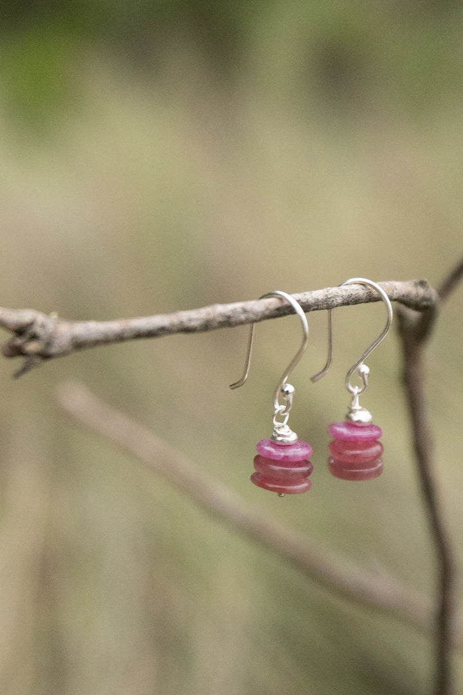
**Question:** What length does the silver ear wire near 282,383 have in inches? Reply in plain English.
**Answer:** Maybe 1 inch.

